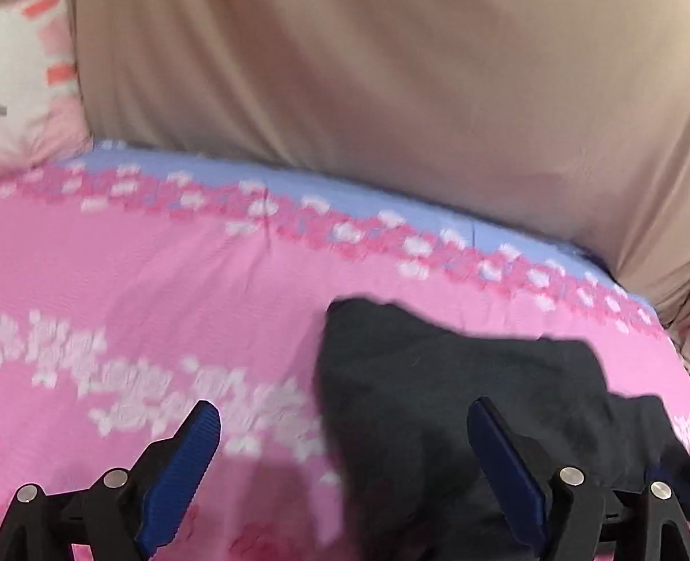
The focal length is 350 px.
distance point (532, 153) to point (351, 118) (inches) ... 10.0
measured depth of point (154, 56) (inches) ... 15.3
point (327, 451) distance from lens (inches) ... 7.6
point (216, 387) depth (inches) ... 8.2
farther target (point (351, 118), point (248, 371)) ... point (351, 118)
